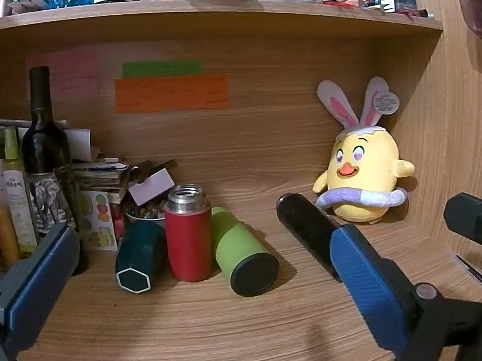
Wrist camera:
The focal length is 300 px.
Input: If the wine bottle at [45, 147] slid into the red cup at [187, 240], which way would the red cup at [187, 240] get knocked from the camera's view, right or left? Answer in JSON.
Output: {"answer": "right"}
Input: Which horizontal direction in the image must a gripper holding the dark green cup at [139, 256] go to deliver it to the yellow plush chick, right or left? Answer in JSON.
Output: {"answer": "right"}
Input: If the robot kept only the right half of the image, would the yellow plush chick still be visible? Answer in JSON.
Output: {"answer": "yes"}
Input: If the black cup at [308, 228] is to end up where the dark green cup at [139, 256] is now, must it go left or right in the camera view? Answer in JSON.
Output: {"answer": "left"}
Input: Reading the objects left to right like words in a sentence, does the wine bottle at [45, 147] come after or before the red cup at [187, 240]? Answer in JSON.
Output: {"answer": "before"}
